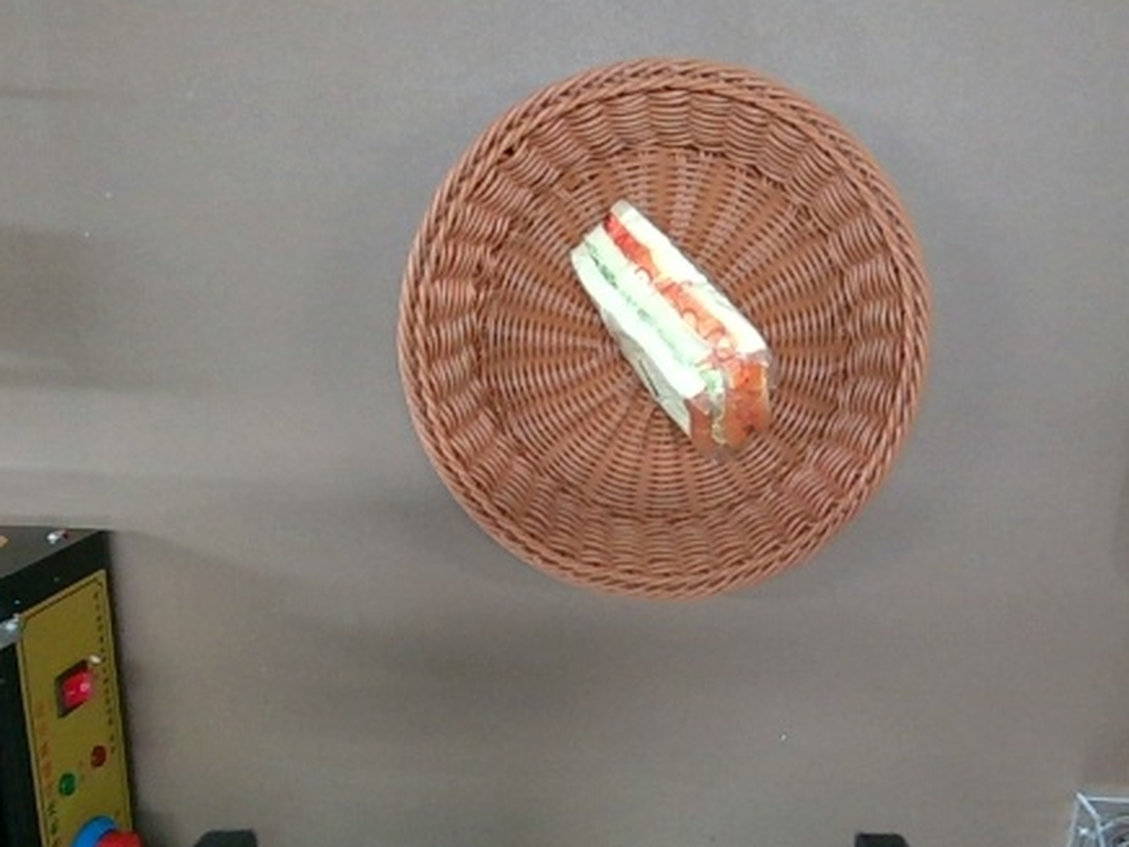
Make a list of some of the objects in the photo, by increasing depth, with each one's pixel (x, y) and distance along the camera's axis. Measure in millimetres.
- plastic-wrapped bread: [690, 345], 496 mm
- round wicker basket: [519, 397], 606 mm

